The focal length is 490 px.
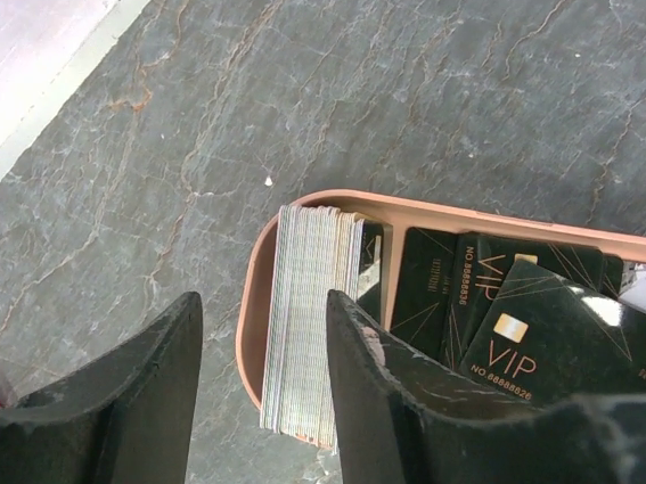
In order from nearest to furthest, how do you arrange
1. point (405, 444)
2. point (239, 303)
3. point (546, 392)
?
point (405, 444)
point (546, 392)
point (239, 303)

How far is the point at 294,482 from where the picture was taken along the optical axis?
242mm

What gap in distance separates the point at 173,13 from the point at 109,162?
0.292 ft

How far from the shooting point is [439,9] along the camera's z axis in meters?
0.23

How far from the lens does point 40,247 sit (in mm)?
276

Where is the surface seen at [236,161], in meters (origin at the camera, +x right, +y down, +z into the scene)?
(-0.045, -0.042, 0.250)

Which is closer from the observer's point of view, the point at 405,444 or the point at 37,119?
the point at 405,444

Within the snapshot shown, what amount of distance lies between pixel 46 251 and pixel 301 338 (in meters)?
0.18

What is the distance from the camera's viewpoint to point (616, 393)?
0.20 metres

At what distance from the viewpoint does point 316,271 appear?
18.1 centimetres

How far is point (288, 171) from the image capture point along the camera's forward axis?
0.801 feet

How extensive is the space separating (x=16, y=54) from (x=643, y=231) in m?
0.32

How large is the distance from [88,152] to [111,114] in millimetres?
26

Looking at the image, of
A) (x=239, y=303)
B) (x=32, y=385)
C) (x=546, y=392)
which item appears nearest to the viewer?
(x=546, y=392)

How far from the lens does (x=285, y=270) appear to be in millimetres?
183

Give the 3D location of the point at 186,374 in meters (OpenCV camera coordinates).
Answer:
(-0.034, 0.033, 0.120)

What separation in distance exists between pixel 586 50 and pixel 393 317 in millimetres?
139

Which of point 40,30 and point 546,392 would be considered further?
point 40,30

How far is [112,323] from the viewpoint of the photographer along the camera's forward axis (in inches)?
10.42

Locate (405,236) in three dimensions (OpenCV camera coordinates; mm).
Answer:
(36, -3, 227)

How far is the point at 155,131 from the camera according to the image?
26.1 cm

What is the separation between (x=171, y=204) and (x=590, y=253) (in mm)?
195

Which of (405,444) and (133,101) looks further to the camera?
(133,101)
